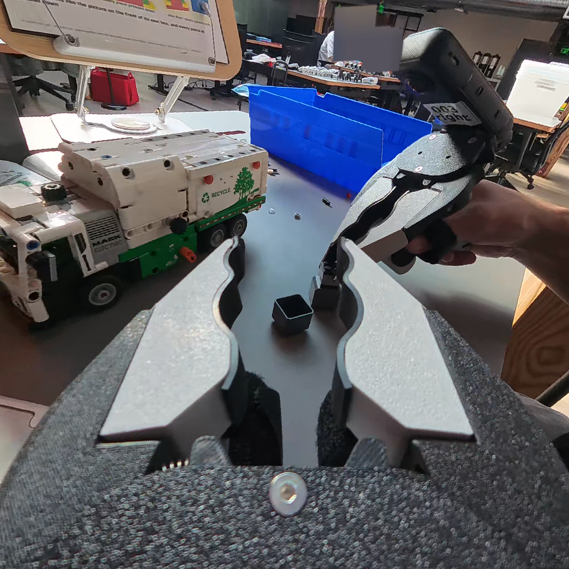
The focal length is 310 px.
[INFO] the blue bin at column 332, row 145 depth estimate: 49.3 centimeters.
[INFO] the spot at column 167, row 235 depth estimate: 24.9 centimeters.
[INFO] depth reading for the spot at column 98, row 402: 7.0 centimeters.
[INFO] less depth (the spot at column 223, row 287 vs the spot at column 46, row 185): The spot at column 223, row 287.
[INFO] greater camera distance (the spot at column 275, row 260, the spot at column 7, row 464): The spot at column 275, row 260.
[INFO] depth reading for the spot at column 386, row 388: 7.1 centimeters.
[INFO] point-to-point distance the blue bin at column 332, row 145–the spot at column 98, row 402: 50.6 centimeters.
